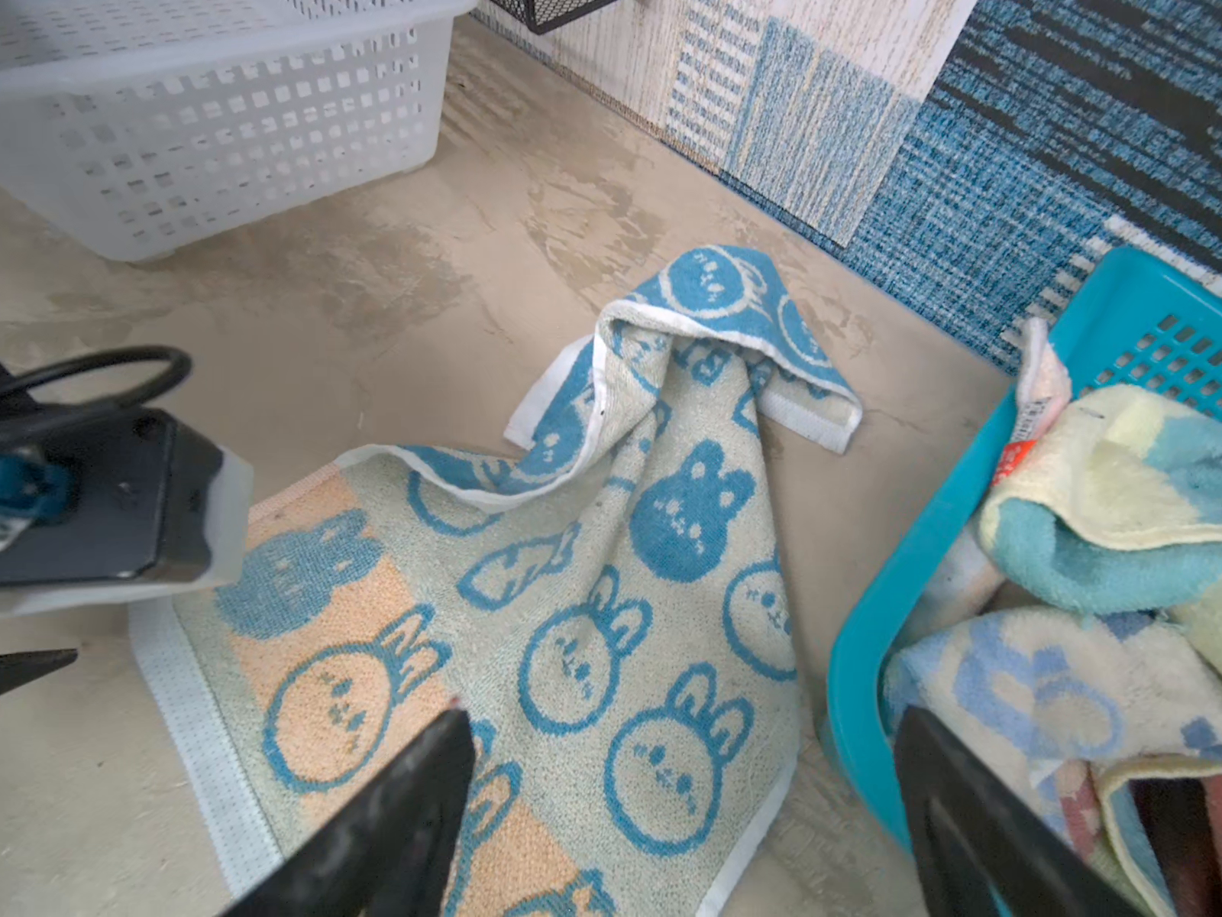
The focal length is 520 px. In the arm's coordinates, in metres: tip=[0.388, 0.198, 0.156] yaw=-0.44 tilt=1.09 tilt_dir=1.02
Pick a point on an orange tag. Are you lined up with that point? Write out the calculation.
Orange tag: pixel (1017, 450)
Going straight down, the gripper lands at: (608, 795)
Error right in the image ≈ 0.128 m
Error up in the image ≈ 0.094 m
Image right, in the arm's axes = (cos(yaw), sin(yaw)) = (cos(-0.44), sin(-0.44)) = (0.905, -0.426)
Image up, in the arm's axes = (-sin(yaw), cos(yaw)) = (0.426, 0.905)
Move = error right × image right + error up × image up = 0.128 × (0.905, -0.426) + 0.094 × (0.426, 0.905) = (0.156, 0.031) m
Goal = tip + move = (0.388, 0.198) + (0.156, 0.031) = (0.544, 0.229) m
Distance to move = √(0.156² + 0.031²) = 0.159 m
Lined up (within 0.02 m)? 0.159 ≥ 0.02, so no
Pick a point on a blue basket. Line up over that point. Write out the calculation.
Blue basket: pixel (1149, 332)
Going straight down, the gripper lands at: (608, 795)
Error right in the image ≈ 0.302 m
Error up in the image ≈ 0.220 m
Image right, in the arm's axes = (cos(yaw), sin(yaw)) = (cos(-0.44), sin(-0.44)) = (0.905, -0.426)
Image up, in the arm's axes = (-sin(yaw), cos(yaw)) = (0.426, 0.905)
Move = error right × image right + error up × image up = 0.302 × (0.905, -0.426) + 0.220 × (0.426, 0.905) = (0.367, 0.070) m
Goal = tip + move = (0.388, 0.198) + (0.367, 0.070) = (0.755, 0.268) m
Distance to move = √(0.367² + 0.070²) = 0.374 m
Lined up already (within 0.02 m)? 0.374 ≥ 0.02, so no
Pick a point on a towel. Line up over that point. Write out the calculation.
Towel: pixel (564, 587)
Going straight down, the gripper lands at: (608, 795)
Error right in the image ≈ -0.027 m
Error up in the image ≈ 0.077 m
Image right, in the arm's axes = (cos(yaw), sin(yaw)) = (cos(-0.44), sin(-0.44)) = (0.905, -0.426)
Image up, in the arm's axes = (-sin(yaw), cos(yaw)) = (0.426, 0.905)
Move = error right × image right + error up × image up = -0.027 × (0.905, -0.426) + 0.077 × (0.426, 0.905) = (0.008, 0.081) m
Goal = tip + move = (0.388, 0.198) + (0.008, 0.081) = (0.396, 0.279) m
Distance to move = √(0.008² + 0.081²) = 0.081 m
Lined up already (within 0.02 m)? 0.081 ≥ 0.02, so no
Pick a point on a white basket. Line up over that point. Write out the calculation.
White basket: pixel (162, 119)
Going straight down, the gripper lands at: (608, 795)
Error right in the image ≈ -0.225 m
Error up in the image ≈ 0.234 m
Image right, in the arm's axes = (cos(yaw), sin(yaw)) = (cos(-0.44), sin(-0.44)) = (0.905, -0.426)
Image up, in the arm's axes = (-sin(yaw), cos(yaw)) = (0.426, 0.905)
Move = error right × image right + error up × image up = -0.225 × (0.905, -0.426) + 0.234 × (0.426, 0.905) = (-0.104, 0.308) m
Goal = tip + move = (0.388, 0.198) + (-0.104, 0.308) = (0.284, 0.506) m
Distance to move = √((-0.104)² + 0.308²) = 0.325 m
Lined up already (within 0.02 m)? 0.325 ≥ 0.02, so no
